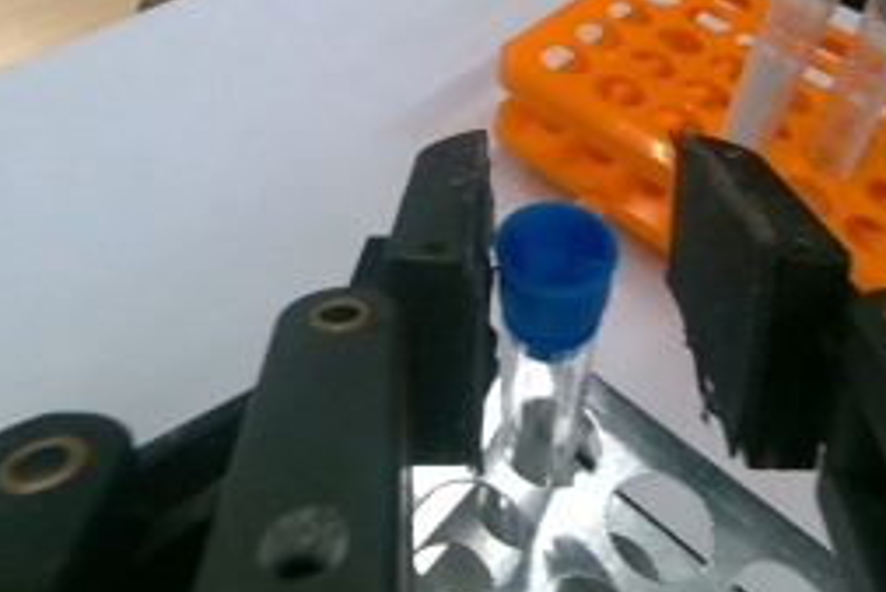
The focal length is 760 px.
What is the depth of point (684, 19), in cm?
29.3
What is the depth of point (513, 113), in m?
0.28
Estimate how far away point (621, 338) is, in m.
0.24
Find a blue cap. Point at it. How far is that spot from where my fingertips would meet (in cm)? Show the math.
Where the fingertips would meet: at (571, 199), depth ≈ 11.2 cm
Blue cap: at (558, 243), depth ≈ 9.1 cm
Ahead = object depth - fingertip depth = 9.1 - 11.2 = -2.1 cm
Right of the fingertips ≈ -0.3 cm
Down from the fingertips ≈ 0.5 cm
Total distance = sqrt(ahead^2 + right^2 + down^2) = sqrt((-2.1)^2 + (-0.3)^2 + 0.5^2) = 2.2 cm
